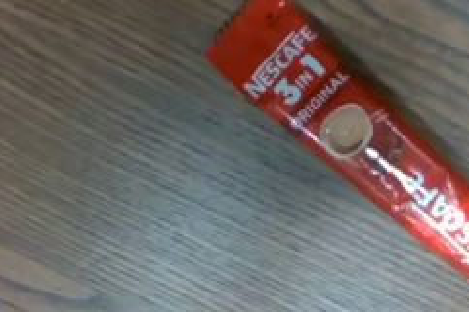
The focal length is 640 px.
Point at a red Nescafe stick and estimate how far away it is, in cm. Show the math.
Location: (272, 55)
Opposite edges: (368, 196), (423, 140)
Size in pixels = sqrt((423 - 368)**2 + (196 - 140)**2) = 78 px
Actual size ~ 2.6 cm
Distance from the camera = focal length * actual size / size in pixels = 640 * 2.6 / 78 = 21.3 cm
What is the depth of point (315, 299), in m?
0.243
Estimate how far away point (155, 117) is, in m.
0.228
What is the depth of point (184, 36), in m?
0.218
